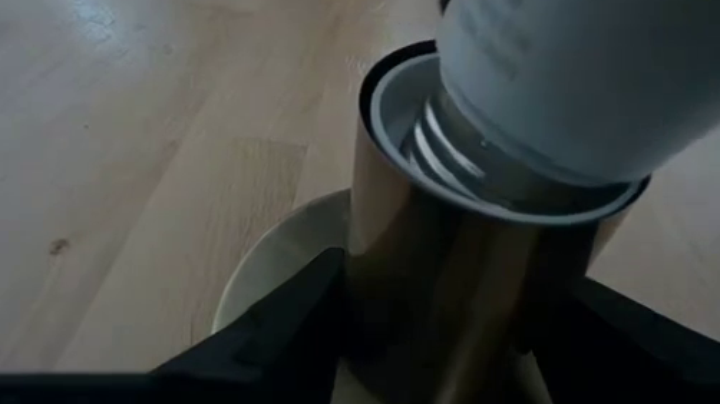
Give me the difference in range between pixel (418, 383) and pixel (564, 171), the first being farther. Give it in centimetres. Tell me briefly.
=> 3.1 cm farther.
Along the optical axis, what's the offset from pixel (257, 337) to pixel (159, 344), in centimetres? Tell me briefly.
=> Pixel (159, 344) is 4.9 cm farther back.
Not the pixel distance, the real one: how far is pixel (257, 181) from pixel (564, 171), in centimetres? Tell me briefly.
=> About 11.6 cm apart.
